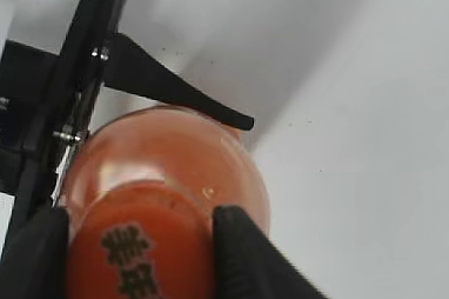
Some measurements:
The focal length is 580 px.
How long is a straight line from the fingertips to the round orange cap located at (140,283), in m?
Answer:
Approx. 0.016m.
